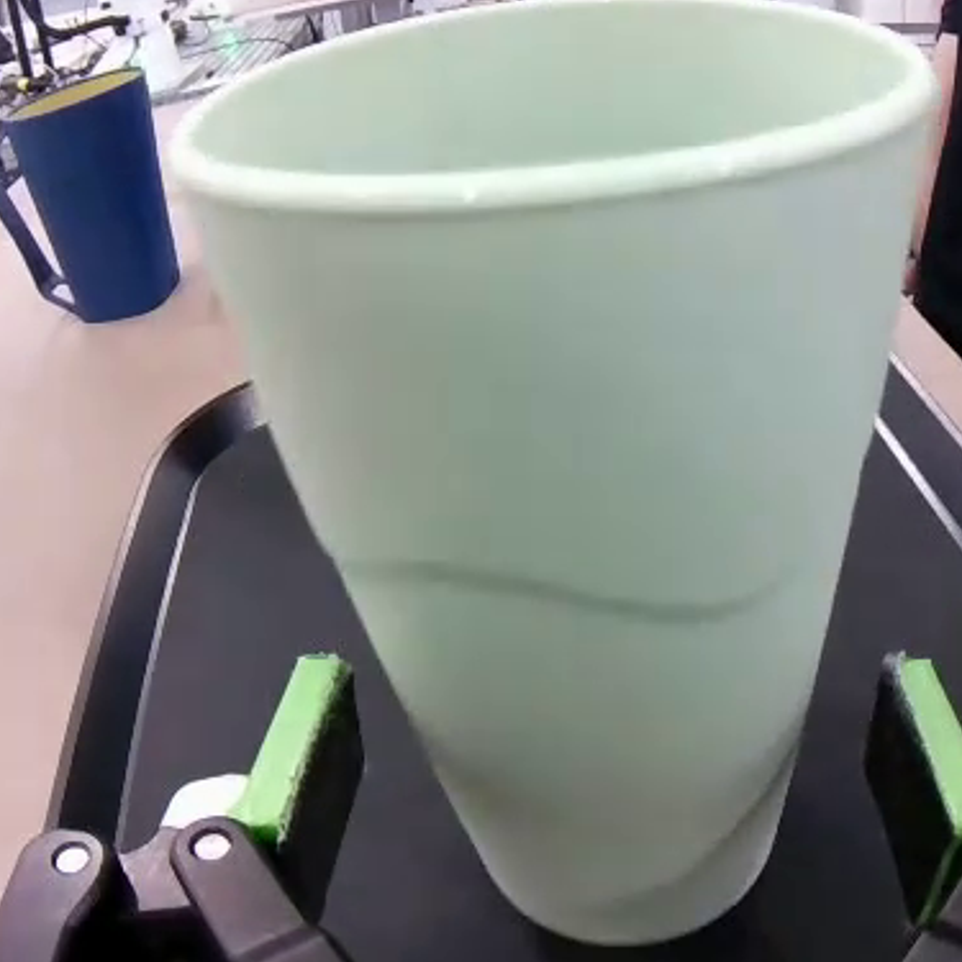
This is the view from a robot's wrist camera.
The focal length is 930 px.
What is the depth value of the mint-green cup @ (557, 262)?
=> The mint-green cup @ (557, 262) sits about 0.073 m away.
How much is the width of the mint-green cup @ (557, 262)?
=> About 0.071 m across.
